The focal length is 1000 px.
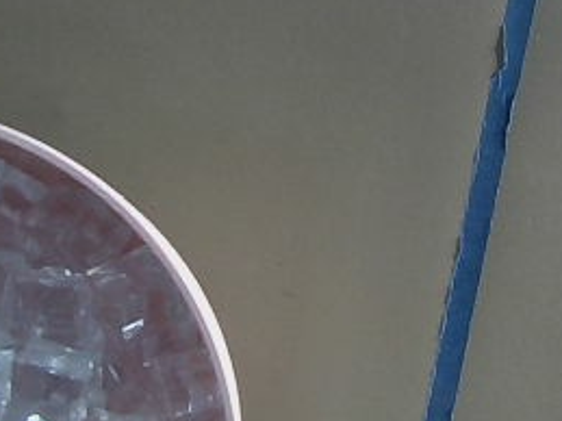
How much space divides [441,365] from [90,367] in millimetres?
123

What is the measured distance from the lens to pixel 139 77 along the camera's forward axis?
1.237ft

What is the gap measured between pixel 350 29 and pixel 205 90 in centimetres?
5.8

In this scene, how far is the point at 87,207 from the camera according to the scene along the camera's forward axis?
32.8 cm

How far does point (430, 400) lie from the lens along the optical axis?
0.364 m

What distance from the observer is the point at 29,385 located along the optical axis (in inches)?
12.76

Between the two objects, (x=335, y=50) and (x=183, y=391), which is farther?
(x=335, y=50)

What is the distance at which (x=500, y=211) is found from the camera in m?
0.358

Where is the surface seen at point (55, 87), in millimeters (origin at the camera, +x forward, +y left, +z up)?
(382, 81, 45)

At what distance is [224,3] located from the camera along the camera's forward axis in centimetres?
37.2

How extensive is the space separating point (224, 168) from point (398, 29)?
8.1cm

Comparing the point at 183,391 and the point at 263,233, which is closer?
the point at 183,391

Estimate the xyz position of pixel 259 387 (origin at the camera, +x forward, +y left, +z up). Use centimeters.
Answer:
(37.3, 0.8, -6.5)

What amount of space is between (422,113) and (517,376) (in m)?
0.102

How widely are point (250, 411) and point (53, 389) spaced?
0.079m

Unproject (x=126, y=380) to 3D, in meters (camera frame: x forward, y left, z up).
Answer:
(0.327, 0.048, -0.054)

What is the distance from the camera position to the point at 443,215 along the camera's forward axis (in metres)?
0.361

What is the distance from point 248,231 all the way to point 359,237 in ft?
0.133

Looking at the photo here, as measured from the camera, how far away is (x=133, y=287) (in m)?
0.327

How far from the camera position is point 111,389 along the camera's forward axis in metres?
0.327
